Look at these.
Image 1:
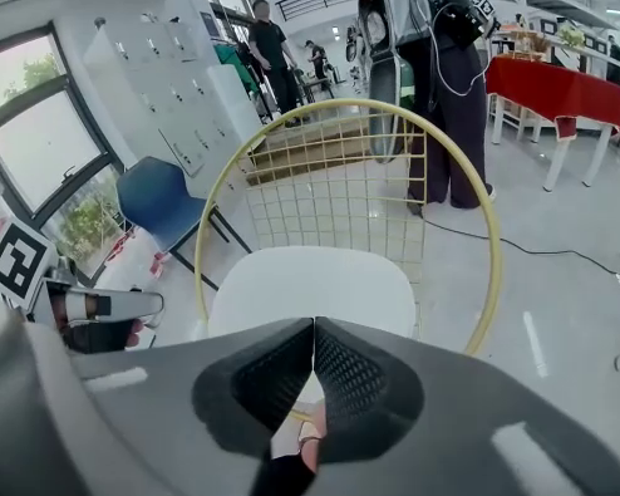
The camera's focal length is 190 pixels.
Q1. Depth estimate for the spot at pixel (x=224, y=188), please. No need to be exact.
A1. It's about 1.6m away.

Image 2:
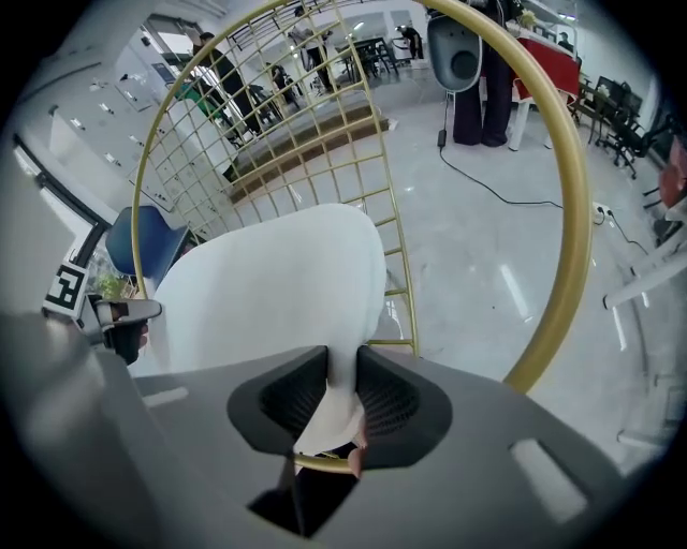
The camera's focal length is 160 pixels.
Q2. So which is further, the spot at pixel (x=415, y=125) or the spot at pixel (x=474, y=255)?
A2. The spot at pixel (x=415, y=125) sits farther back.

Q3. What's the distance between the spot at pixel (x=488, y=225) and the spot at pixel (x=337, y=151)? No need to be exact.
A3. They're about 1.3m apart.

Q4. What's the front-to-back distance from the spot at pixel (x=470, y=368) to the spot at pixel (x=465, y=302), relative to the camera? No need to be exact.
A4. Close to 0.1m.

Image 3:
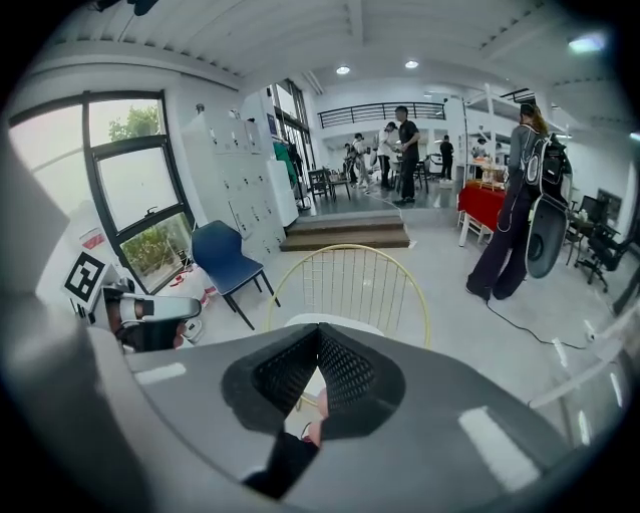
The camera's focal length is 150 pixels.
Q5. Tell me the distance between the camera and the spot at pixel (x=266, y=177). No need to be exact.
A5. Its depth is about 1.9m.

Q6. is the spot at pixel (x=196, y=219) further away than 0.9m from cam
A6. Yes

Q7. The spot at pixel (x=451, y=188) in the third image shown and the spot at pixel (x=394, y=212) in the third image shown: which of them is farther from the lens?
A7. The spot at pixel (x=451, y=188) in the third image shown lies farther out.

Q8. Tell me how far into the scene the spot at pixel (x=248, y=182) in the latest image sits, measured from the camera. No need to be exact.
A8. About 1.5m from the camera.

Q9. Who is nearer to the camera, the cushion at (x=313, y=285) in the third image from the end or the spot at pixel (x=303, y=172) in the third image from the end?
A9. Pretty sure it's the cushion at (x=313, y=285) in the third image from the end.

